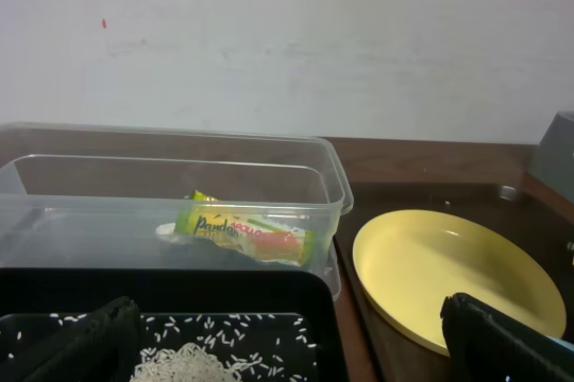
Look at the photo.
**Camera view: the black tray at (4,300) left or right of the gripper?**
left

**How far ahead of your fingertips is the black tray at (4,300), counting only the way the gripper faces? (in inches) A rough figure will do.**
5

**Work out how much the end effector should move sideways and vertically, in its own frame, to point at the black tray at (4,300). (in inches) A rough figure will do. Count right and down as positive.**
(-8, 5)

